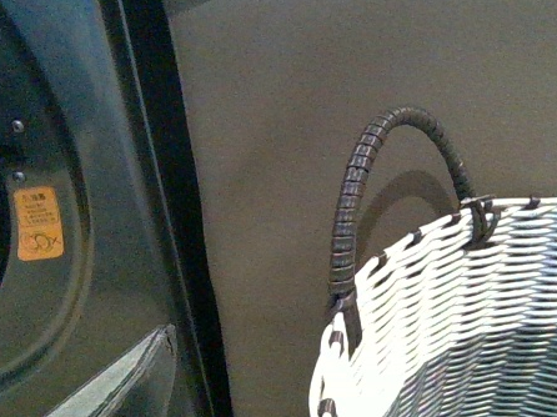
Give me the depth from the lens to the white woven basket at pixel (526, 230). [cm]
33.6 cm
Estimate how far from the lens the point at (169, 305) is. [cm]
40.7 cm
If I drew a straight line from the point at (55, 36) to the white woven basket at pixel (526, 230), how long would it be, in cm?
33.1 cm
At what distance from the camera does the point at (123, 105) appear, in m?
0.330 m
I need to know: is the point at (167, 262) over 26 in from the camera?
no
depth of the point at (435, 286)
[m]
0.324 m
